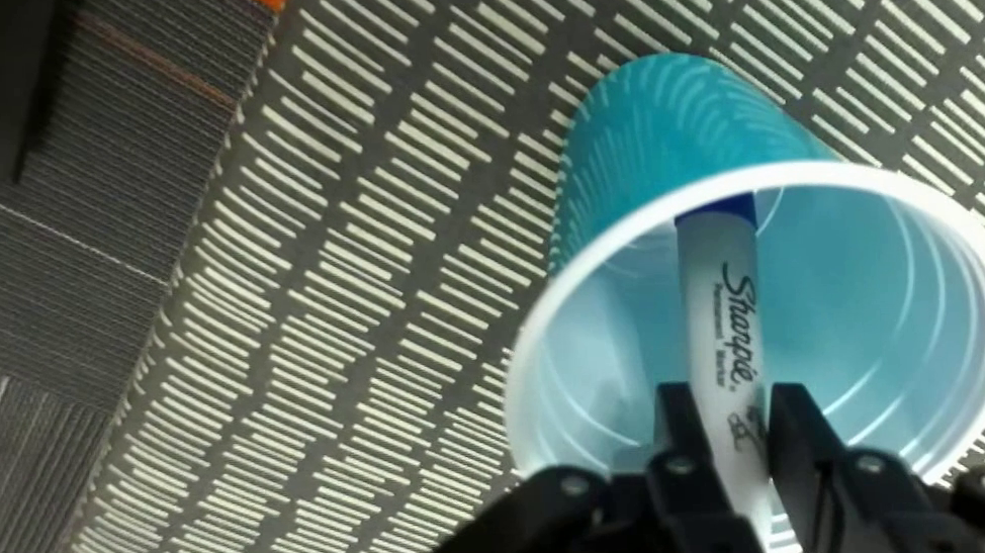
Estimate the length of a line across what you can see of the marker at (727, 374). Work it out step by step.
Actual size: about 1.6 cm
Edges: (688, 378), (762, 372)
Apparent size = sqrt((762 - 688)^2 + (378 - 372)^2) = 74 px
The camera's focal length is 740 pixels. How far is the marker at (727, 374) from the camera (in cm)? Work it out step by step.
Depth = focal length * actual size / apparent size = 740 * 1.6 / 74 = 16.0 cm
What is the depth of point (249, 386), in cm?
27.4
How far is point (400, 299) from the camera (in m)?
0.257
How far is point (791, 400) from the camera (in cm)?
15.7
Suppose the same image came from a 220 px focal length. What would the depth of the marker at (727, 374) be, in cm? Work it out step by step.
Depth = focal length * actual size / apparent size = 220 * 1.6 / 74 = 4.8 cm
